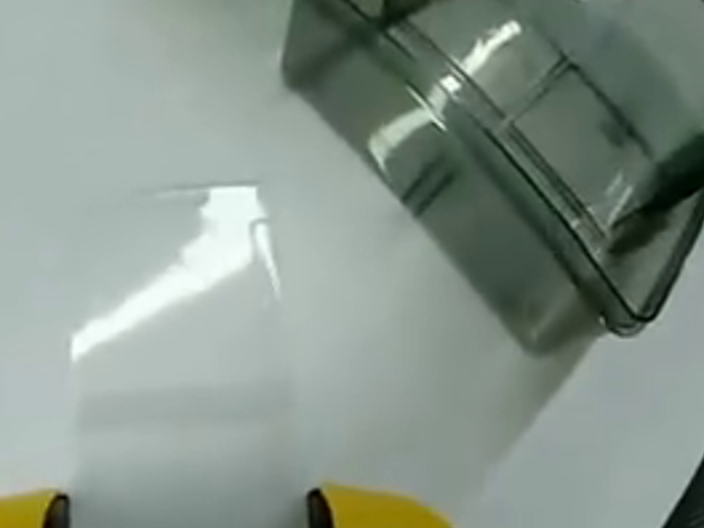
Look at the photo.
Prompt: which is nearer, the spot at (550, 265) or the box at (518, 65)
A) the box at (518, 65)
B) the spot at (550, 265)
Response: B

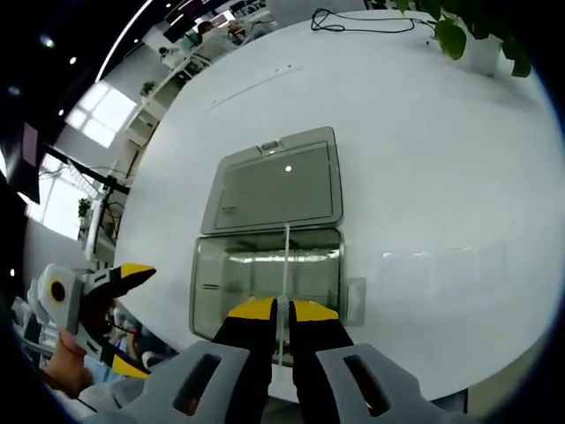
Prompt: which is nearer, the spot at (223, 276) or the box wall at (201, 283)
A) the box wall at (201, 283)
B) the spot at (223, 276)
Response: A

